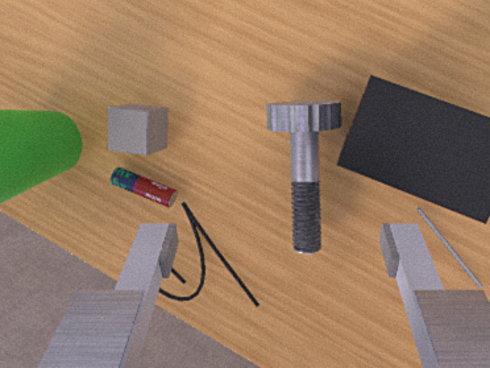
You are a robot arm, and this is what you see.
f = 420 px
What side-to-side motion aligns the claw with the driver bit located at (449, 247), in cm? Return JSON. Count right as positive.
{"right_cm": 11.6}

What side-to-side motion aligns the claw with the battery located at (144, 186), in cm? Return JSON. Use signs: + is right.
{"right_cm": -10.0}

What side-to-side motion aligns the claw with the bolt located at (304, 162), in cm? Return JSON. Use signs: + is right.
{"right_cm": 1.7}

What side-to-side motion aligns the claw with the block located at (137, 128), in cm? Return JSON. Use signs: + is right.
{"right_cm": -9.6}

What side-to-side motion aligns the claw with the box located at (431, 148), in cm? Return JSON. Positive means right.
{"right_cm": 7.3}

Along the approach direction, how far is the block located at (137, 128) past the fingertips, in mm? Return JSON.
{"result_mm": 136}

